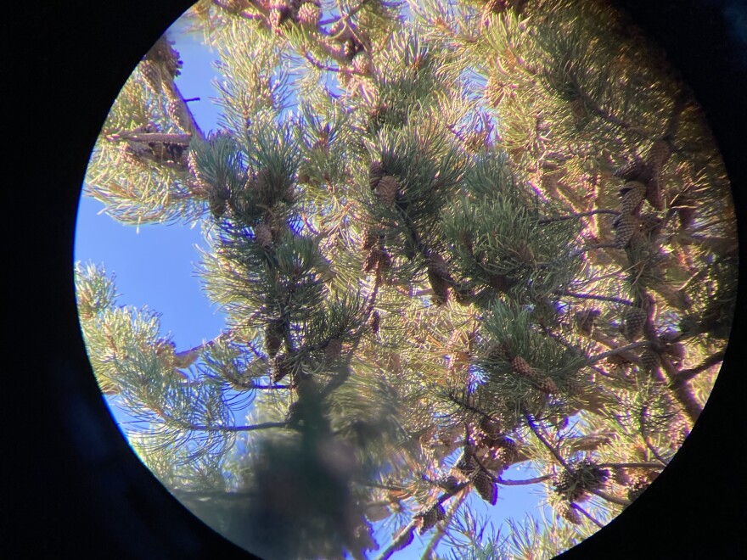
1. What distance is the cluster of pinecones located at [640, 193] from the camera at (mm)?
744 mm
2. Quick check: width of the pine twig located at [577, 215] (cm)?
0.7 cm
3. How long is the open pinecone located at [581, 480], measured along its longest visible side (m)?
0.072 m
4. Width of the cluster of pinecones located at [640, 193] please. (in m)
0.071 m
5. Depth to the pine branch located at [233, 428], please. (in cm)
76.0 cm
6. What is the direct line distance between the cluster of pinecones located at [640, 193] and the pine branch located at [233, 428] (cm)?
61.7 cm
